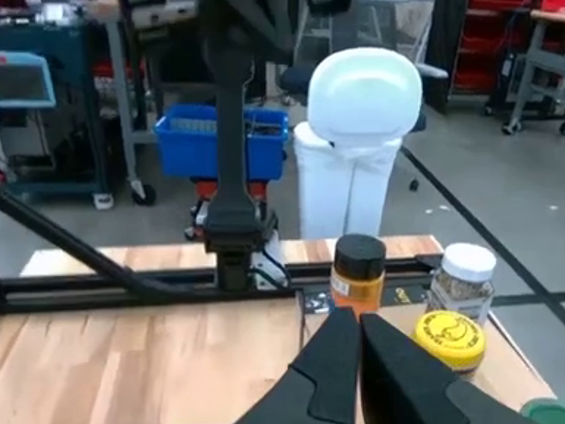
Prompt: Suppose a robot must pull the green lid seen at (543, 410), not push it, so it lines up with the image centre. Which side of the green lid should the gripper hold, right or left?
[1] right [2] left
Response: 2

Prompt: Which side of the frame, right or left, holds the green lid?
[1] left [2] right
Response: 2

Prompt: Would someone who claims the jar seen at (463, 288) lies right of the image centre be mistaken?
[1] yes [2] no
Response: 2

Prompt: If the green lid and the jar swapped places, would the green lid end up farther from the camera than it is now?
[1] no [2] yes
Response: 2

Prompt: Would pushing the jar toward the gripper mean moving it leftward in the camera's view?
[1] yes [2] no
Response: 1

